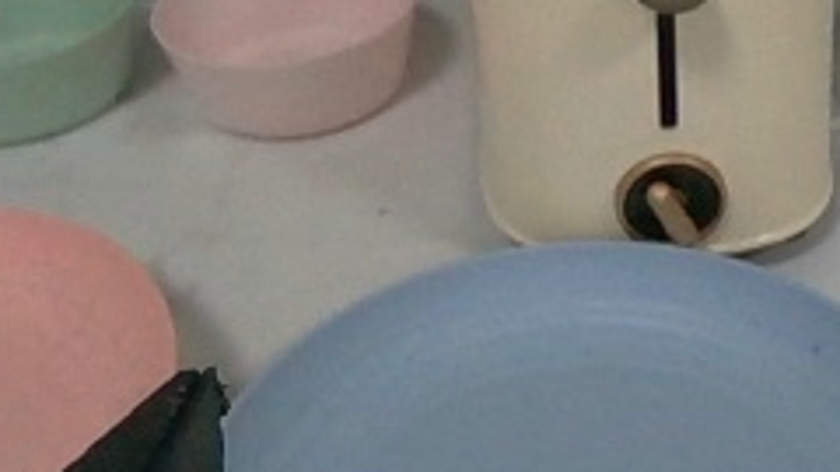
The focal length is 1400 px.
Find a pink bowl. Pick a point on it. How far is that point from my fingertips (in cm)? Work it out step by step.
Where the fingertips would meet: pixel (733, 378), depth ~ 10.0 cm
Pink bowl: pixel (267, 29), depth ~ 67.5 cm
Ahead = object depth - fingertip depth = 67.5 - 10.0 = 57.5 cm
Right of the fingertips ~ -18.1 cm
Down from the fingertips ~ -4.0 cm
Straight-line distance = sqrt(ahead**2 + right**2 + down**2) = sqrt(57.5**2 + (-18.1)**2 + (-4.0)**2) = 60.4 cm
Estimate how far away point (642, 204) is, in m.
0.492
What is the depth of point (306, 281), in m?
0.526
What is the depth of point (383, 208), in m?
0.565
